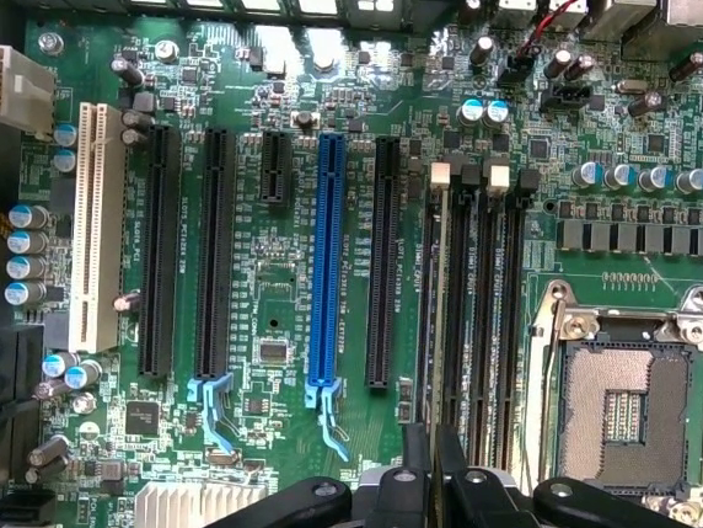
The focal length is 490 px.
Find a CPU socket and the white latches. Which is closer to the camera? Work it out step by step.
CPU socket: at (627, 415), depth ≈ 18.6 cm
White latches: at (441, 175), depth ≈ 16.5 cm
Compare the depths: 16.5 < 18.6
Answer: white latches
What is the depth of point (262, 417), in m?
0.182
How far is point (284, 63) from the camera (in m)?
0.182
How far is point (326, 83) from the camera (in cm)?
18.3
